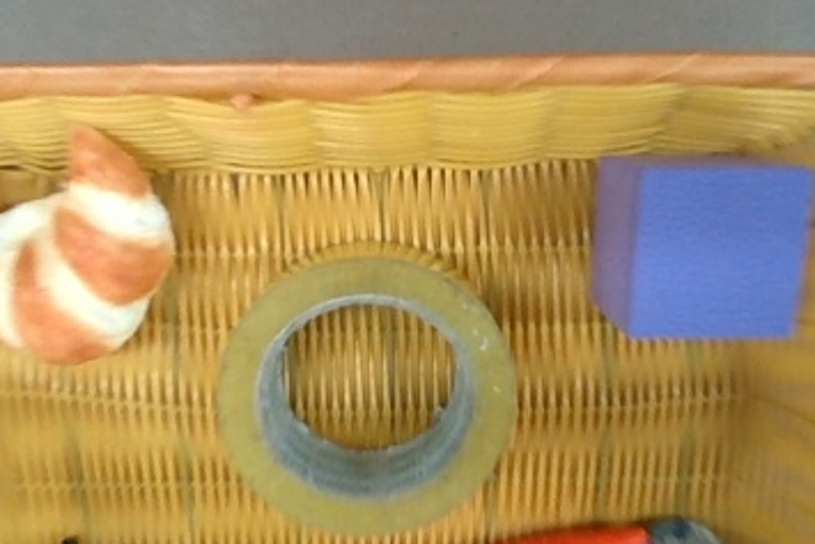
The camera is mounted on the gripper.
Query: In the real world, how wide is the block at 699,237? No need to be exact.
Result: 8 centimeters
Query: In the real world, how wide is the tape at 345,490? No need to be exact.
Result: 11 centimeters
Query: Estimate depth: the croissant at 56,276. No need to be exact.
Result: 32 centimeters
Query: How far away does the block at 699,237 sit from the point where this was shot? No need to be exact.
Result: 31 centimeters
